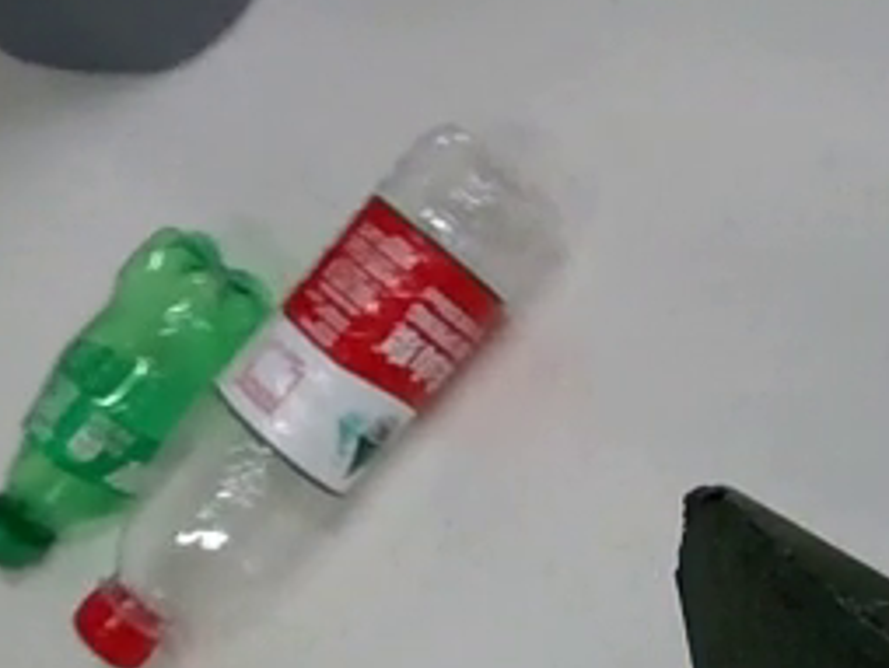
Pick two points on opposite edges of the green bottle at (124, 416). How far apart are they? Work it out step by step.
Actual span ≈ 5.2 cm
Edges: (55, 367), (163, 444)
Apparent span = √((163 − 55)² + (444 − 367)²) = 133 px
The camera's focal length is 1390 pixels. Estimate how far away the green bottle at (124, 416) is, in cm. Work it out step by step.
Distance = focal length × actual span ÷ apparent span = 1390 × 5.2 ÷ 133 = 54.3 cm
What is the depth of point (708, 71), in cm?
49.8
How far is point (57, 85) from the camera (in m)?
0.713
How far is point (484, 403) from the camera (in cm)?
49.1
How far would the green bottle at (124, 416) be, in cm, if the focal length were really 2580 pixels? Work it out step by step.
Distance = focal length × actual span ÷ apparent span = 2580 × 5.2 ÷ 133 = 100.9 cm
